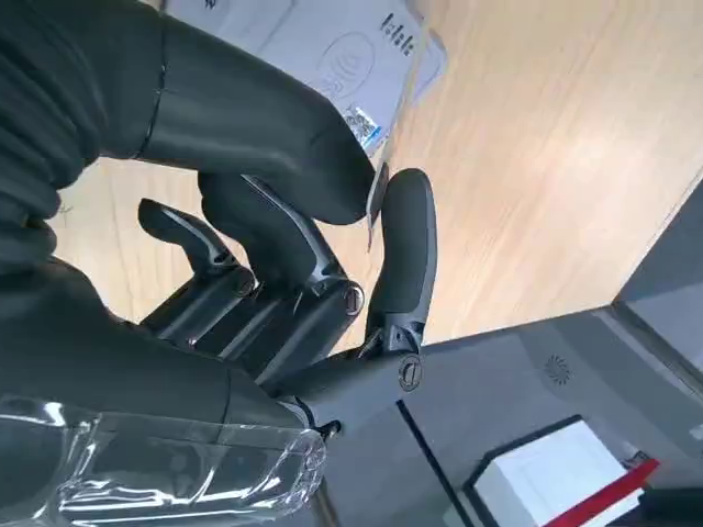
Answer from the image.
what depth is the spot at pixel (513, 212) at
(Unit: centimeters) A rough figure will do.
40 centimeters
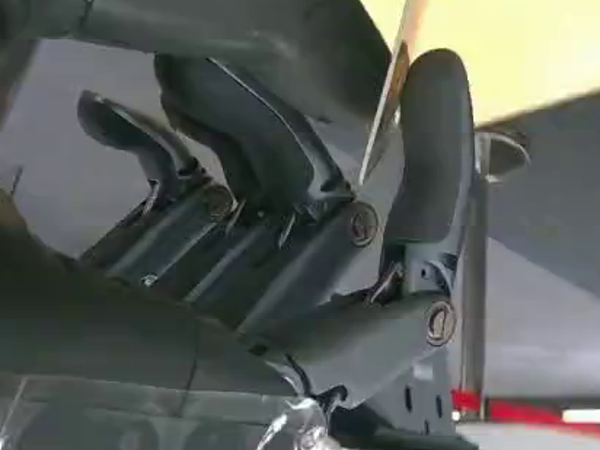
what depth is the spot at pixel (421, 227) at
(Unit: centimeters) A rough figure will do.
13 centimeters
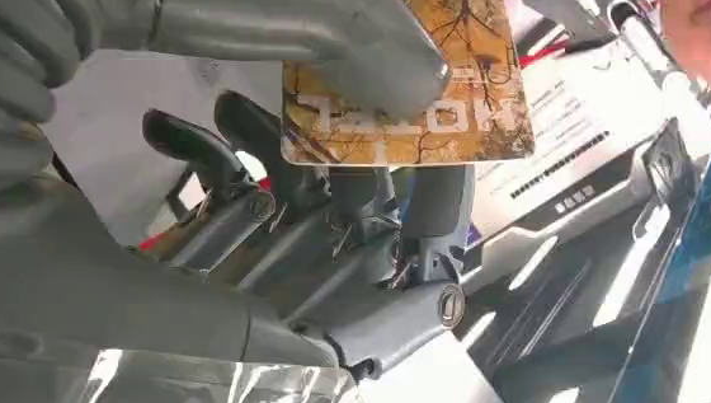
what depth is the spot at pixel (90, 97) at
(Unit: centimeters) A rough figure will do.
232 centimeters
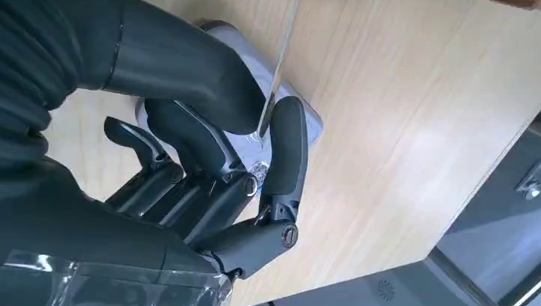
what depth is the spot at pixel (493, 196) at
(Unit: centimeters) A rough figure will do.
269 centimeters
